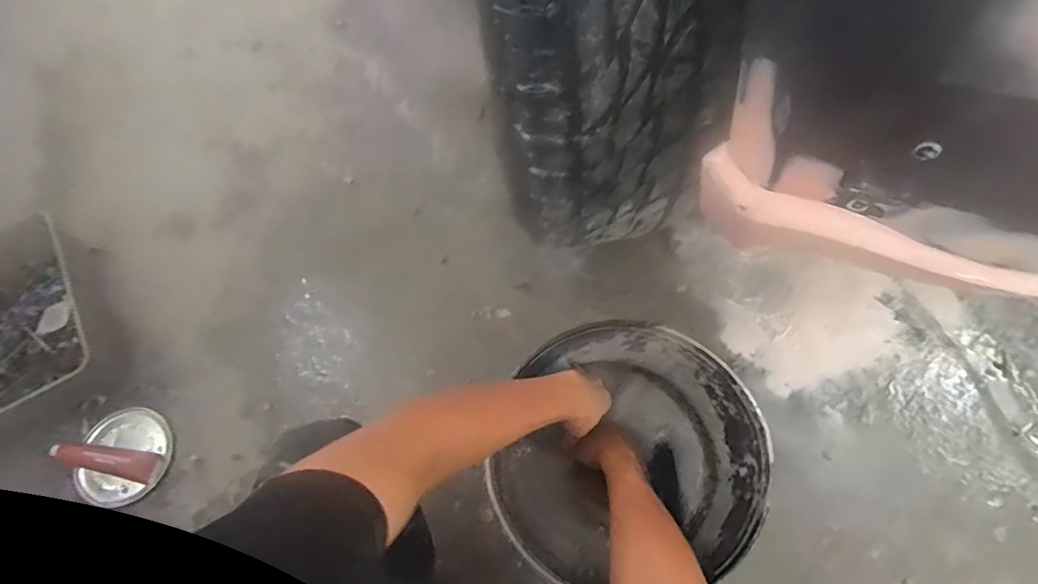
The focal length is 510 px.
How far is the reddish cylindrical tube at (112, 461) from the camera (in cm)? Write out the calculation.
Edge pixels: (50, 447), (155, 472)
Physical size ≈ 17.3 cm
Size in pixels = √((155 − 50)² + (472 − 447)²) = 108 px
Distance from the camera = focal length × physical size / size in pixels = 510 × 17.3 / 108 = 81.7 cm
